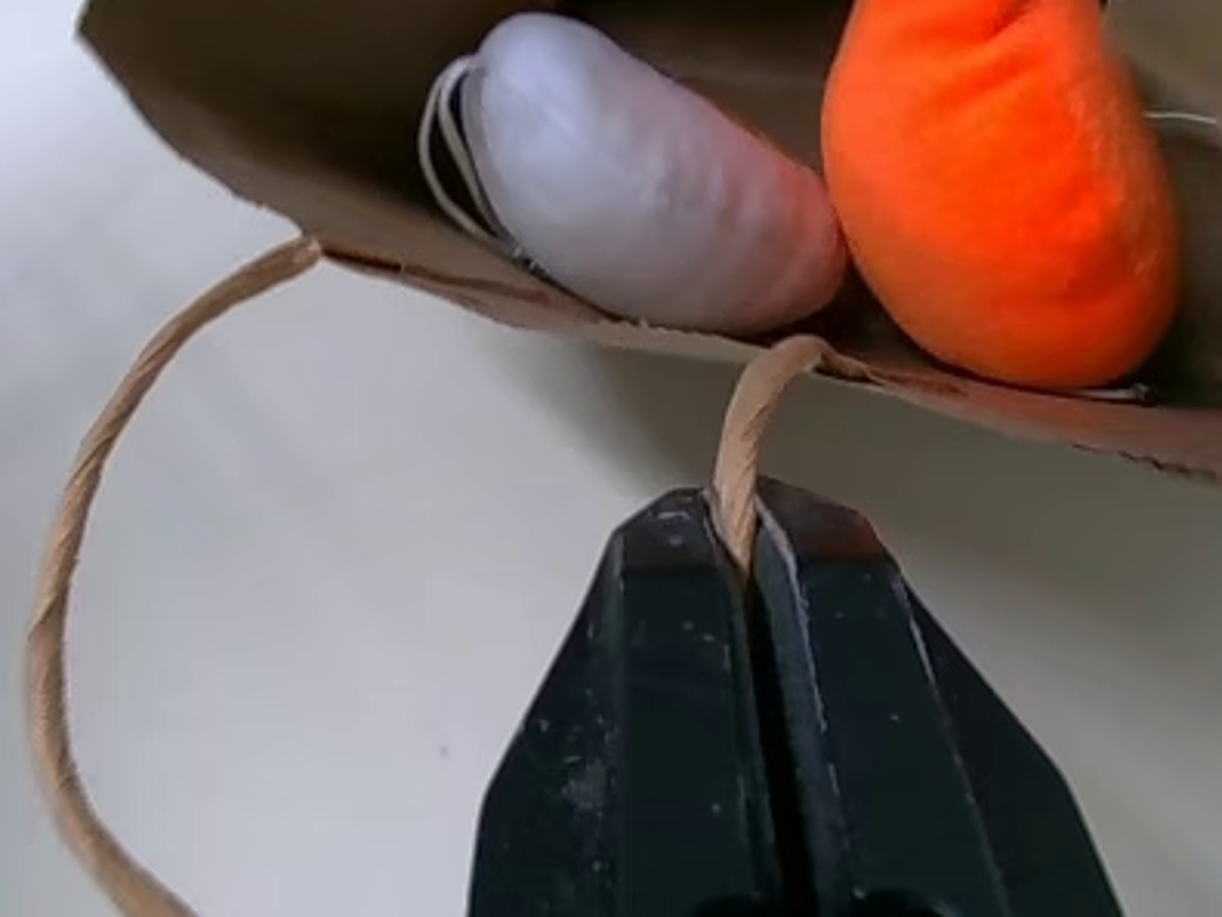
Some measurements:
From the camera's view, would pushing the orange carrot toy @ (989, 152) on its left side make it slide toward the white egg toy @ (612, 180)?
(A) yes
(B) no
(B) no
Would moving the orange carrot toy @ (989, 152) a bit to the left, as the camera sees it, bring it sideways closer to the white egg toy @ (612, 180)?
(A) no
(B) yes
(B) yes
